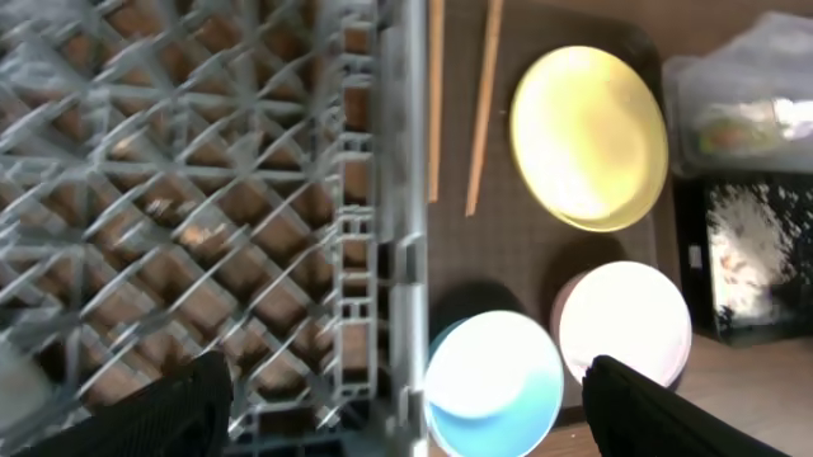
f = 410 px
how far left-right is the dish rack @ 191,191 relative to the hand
Measured left/right from the fingertips, the dish rack @ 191,191 sits 15.9 cm to the left.
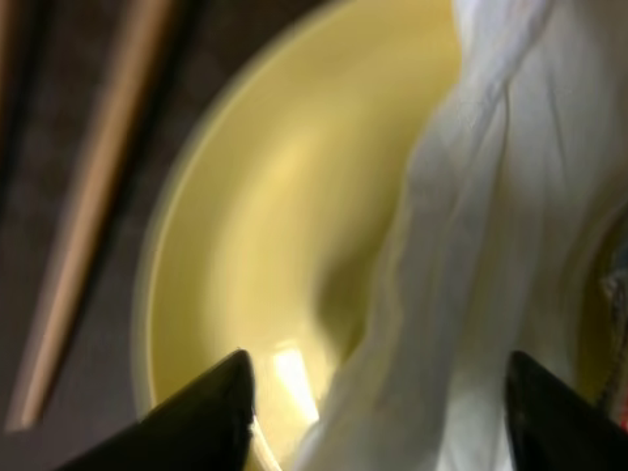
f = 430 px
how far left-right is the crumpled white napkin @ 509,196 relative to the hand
Measured left/right from the fingertips, the crumpled white napkin @ 509,196 sits 3.0 cm to the right.
